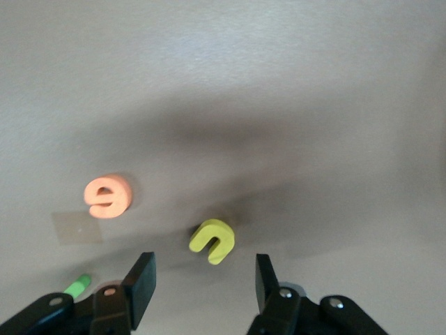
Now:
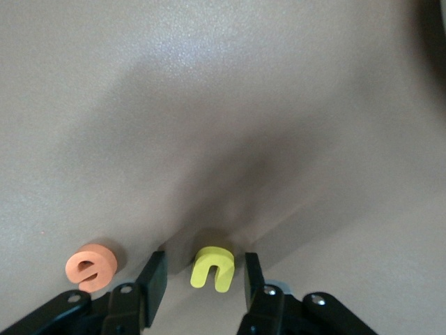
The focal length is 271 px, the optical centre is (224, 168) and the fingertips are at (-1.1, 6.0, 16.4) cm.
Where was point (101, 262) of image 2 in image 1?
[119, 194]
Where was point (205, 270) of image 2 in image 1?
[206, 239]
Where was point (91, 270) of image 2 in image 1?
[108, 198]
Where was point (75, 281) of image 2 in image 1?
[90, 202]
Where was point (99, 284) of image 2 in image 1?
[109, 213]
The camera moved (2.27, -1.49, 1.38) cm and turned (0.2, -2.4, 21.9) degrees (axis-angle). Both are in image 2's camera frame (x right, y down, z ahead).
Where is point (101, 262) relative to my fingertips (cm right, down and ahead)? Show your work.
In image 1: (119, 194)
Lens distortion: small
With the camera's turn undone = (119, 194) rotated by (-0.2, 2.4, -21.9) degrees = (149, 229)
Shift in x = 149 − 101 = 48 px
Pixels from centre = 149 − 224 = -75 px
Depth = (focal length × move right − pixels from centre × move ahead) ÷ shift = (271 × 2.27 − (-75) × 1.38) ÷ 48 = (615.17 − (-103.5)) ÷ 48 = 718.67 ÷ 48 = 15.0 cm
Right of the camera = (x − centre x) × depth ÷ focal length = (101 − 224) × 15.0 ÷ 271 = -6.8 cm
Down from the camera = (y − centre y) × depth ÷ focal length = (262 − 168) × 15.0 ÷ 271 = 5.2 cm
From the fingertips = (right, down, depth) − fingertips = (-6.8, 5.2, 15.0) − (-1.1, 6.0, 16.4) = (-5.7, -0.8, -1.4) cm
Between the fingers? no
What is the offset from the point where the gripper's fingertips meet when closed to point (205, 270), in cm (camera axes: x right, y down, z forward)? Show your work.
In image 1: (206, 239)
Lens distortion: small
With the camera's turn undone = (206, 239) rotated by (-0.2, 2.4, -21.9) degrees = (245, 239)
Shift in x = 245 − 205 = 40 px
Pixels from centre = 245 − 224 = 21 px
Depth = (focal length × move right − pixels from centre × move ahead) ÷ shift = (271 × 2.27 − 21 × 1.38) ÷ 40 = (615.17 − 28.98) ÷ 40 = 586.19 ÷ 40 = 14.7 cm
Right of the camera = (x − centre x) × depth ÷ focal length = (205 − 224) × 14.7 ÷ 271 = -1.0 cm
Down from the camera = (y − centre y) × depth ÷ focal length = (270 − 168) × 14.7 ÷ 271 = 5.5 cm
From the fingertips = (right, down, depth) − fingertips = (-1.0, 5.5, 14.7) − (-1.1, 6.0, 16.4) = (0.1, -0.5, -1.7) cm
Between the fingers? yes
